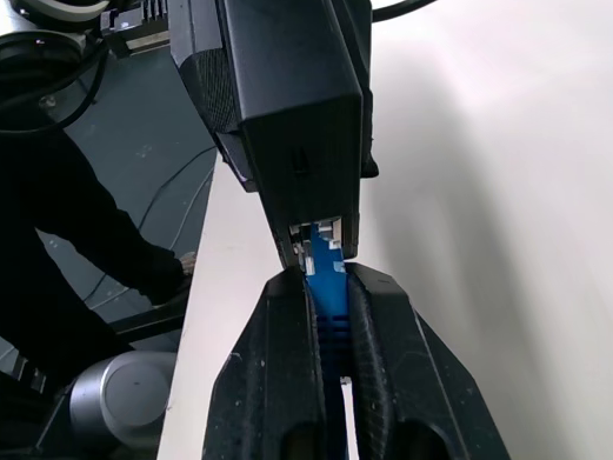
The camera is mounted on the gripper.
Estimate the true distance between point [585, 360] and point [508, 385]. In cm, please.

3.0 centimetres

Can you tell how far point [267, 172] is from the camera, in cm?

8.0 centimetres

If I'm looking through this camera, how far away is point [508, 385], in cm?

18.5 centimetres

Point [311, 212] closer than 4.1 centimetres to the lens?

No

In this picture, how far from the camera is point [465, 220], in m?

0.236 metres

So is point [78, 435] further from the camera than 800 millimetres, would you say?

No

